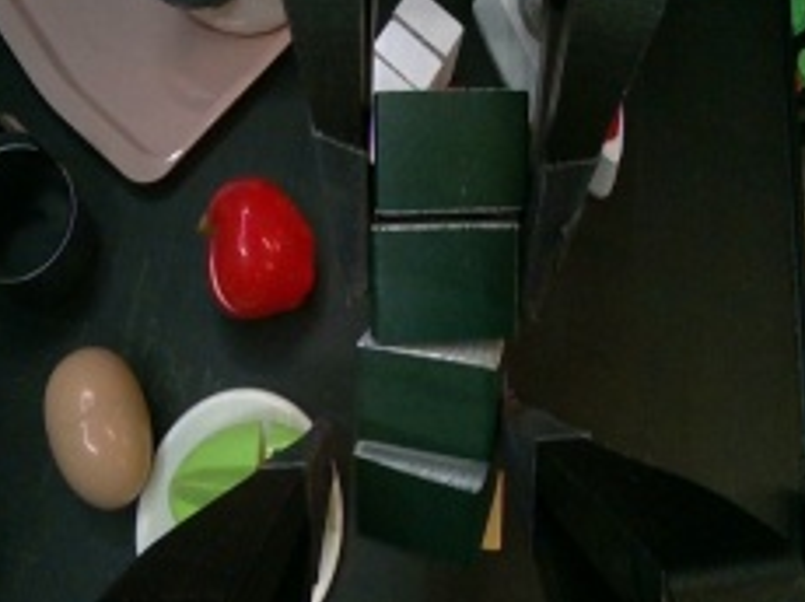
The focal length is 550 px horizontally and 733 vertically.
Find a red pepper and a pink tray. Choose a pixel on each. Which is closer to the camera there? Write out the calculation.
Red pepper: at (260, 243), depth ≈ 26.8 cm
Pink tray: at (96, 57), depth ≈ 32.3 cm
Depths: 26.8 < 32.3
Closer: red pepper
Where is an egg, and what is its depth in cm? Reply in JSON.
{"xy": [96, 418], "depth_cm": 24.5}
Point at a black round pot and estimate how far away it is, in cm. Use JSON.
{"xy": [8, 197], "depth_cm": 29.0}
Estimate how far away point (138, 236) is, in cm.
30.4
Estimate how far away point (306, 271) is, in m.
0.286
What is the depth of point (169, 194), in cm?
31.1
